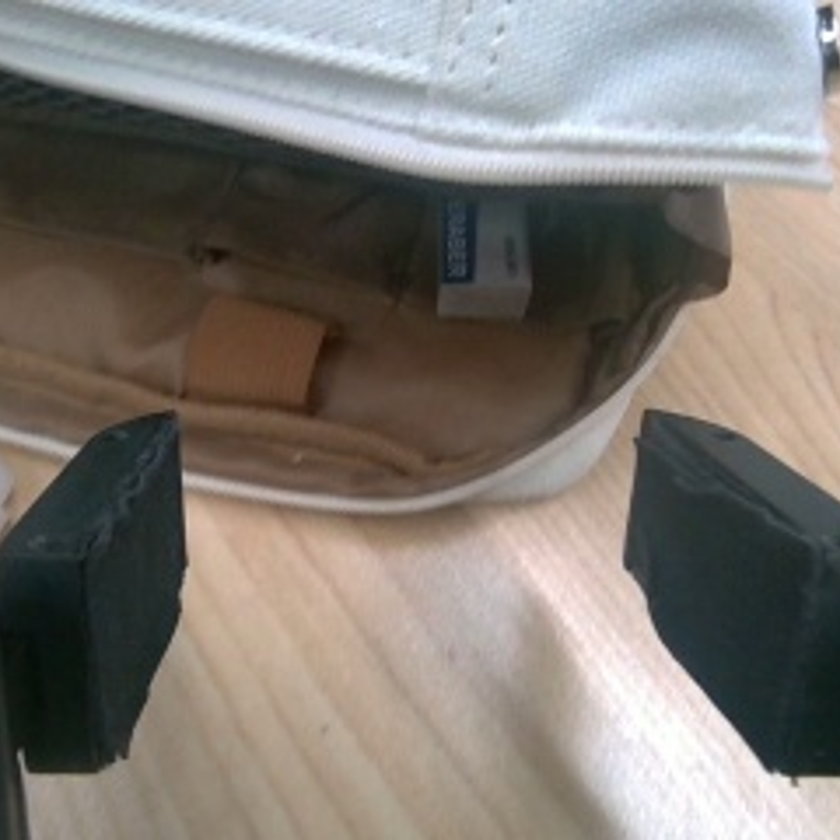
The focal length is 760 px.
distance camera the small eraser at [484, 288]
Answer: 15.2 cm
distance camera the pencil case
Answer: 17.2 cm
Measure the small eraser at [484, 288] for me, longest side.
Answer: 2.5 cm
